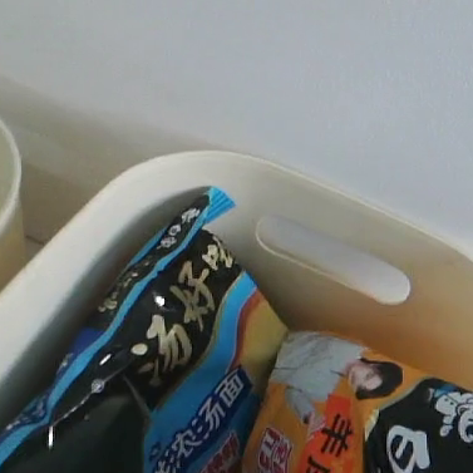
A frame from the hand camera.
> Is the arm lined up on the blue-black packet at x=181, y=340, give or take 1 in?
No
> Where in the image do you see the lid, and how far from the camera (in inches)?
Not in frame
